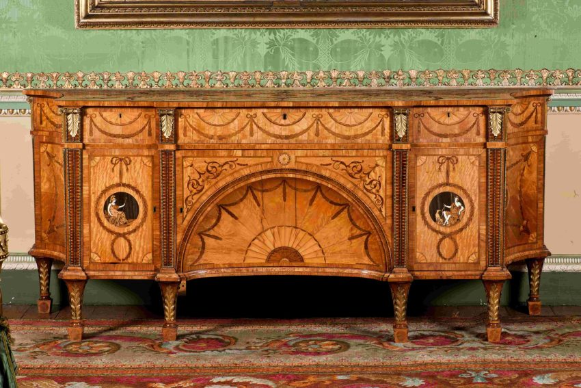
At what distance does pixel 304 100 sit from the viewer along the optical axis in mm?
4074

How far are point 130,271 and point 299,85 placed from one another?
1.38 m

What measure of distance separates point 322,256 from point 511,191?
3.34 ft

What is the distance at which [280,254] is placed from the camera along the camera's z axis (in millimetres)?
4227

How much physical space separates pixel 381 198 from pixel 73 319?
1.55 m

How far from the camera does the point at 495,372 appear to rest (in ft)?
12.1

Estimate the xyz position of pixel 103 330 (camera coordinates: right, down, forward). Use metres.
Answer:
(-0.92, 0.67, 4.39)

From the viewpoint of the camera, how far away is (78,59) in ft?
15.8

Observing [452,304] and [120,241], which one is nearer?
[120,241]

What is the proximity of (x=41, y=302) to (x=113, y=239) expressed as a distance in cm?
86

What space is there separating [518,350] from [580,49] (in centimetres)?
175

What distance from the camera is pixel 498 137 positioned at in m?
4.04

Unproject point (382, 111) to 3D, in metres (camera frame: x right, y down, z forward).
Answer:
(0.41, -0.37, 4.02)

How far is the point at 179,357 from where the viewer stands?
3.94 m

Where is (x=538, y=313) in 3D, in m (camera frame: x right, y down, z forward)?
(1.30, 0.62, 4.69)

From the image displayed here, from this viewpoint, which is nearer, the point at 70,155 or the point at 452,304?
the point at 70,155

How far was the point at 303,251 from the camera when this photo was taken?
4230 mm

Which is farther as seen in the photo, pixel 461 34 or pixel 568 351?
pixel 461 34

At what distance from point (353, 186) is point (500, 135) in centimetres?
70

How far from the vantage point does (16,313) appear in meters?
4.73

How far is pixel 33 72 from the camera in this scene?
15.9ft
